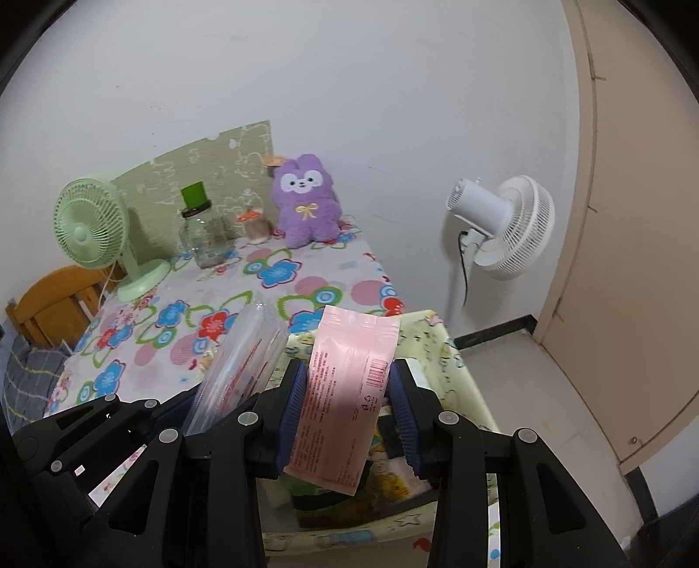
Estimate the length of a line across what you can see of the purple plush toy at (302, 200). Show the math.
Actual size ≈ 12.7 cm
Edges: (277, 206), (334, 193)
Size in the image = sqrt((334 - 277)^2 + (206 - 193)^2) = 58 px
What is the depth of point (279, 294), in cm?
43.2
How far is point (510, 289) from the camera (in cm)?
99.7
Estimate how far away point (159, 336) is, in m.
0.381
